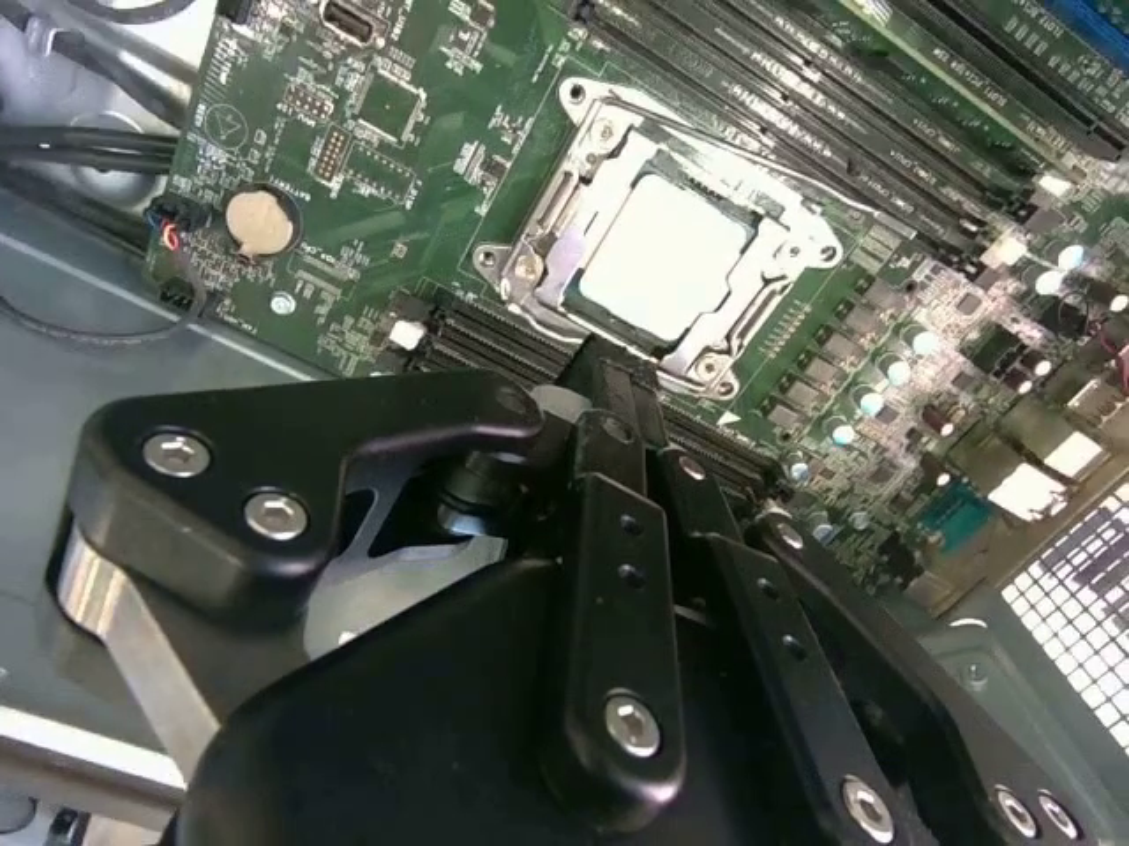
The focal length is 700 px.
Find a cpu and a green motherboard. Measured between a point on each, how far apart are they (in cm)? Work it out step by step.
Cpu: at (662, 261), depth ≈ 21.9 cm
Green motherboard: at (351, 108), depth ≈ 20.4 cm
Offset in the image plane ≈ 10.2 cm
Depth offset = 21.9 - 20.4 = 1.5 cm
Distance = √(offset in the image plane² + depth offset²) = √(10.2² + 1.5²) = 10.3 cm
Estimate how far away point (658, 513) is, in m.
0.102
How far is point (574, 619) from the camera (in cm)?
7.5
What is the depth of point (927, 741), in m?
0.091
